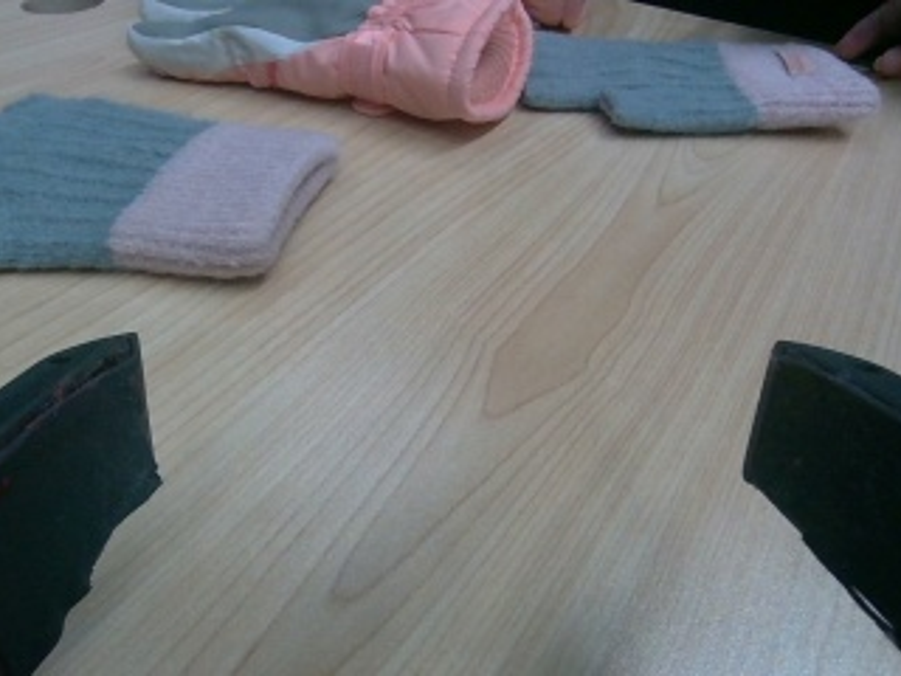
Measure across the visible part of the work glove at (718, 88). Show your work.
Actual span: about 15.2 cm
Edges: (528, 80), (877, 96)
Span in pixels = sqrt((877 - 528)^2 + (96 - 80)^2) = 349 px
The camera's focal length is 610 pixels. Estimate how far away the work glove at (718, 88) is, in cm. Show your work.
Distance from the camera = focal length * actual span / span in pixels = 610 * 15.2 / 349 = 26.6 cm
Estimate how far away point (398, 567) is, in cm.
12.6
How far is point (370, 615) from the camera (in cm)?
11.9
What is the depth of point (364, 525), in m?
0.132
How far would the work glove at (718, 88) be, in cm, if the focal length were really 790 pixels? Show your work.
Distance from the camera = focal length * actual span / span in pixels = 790 * 15.2 / 349 = 34.4 cm
